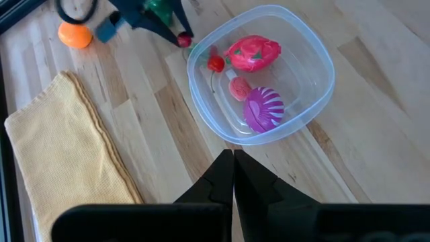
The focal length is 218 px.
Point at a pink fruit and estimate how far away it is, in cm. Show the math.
Location: (253, 53)
Edges: (232, 64), (274, 41)
Size in the image = √((274 − 232)² + (64 − 41)²) = 48 px
True size ≈ 6.0 cm
Depth = focal length × true size ÷ size in the image = 218 × 6.0 ÷ 48 = 27.2 cm
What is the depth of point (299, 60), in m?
0.28
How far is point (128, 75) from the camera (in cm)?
35.3
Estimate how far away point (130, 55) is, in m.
0.36
